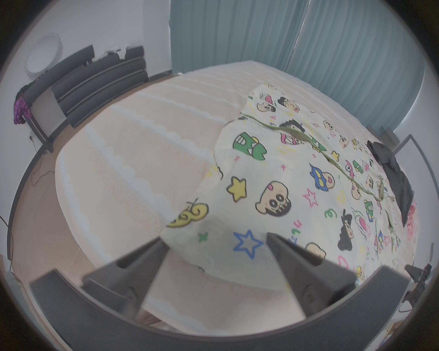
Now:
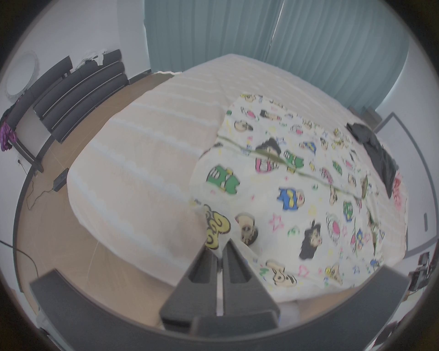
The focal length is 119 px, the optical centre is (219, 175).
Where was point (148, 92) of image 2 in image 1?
[156, 84]
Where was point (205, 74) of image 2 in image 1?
[220, 73]
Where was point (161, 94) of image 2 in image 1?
[169, 86]
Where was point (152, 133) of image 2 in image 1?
[144, 121]
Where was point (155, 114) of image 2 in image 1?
[155, 103]
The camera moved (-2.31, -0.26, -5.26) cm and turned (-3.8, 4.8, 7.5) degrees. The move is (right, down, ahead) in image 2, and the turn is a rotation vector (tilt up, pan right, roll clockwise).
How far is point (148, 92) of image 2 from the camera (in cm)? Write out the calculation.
Same point in image 1: (156, 84)
Lens distortion: too large to triangulate
Depth by eye ≈ 29.9 cm
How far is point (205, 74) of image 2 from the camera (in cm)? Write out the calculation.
Same point in image 1: (220, 73)
Lens distortion: too large to triangulate
Depth by eye ≈ 40.9 cm
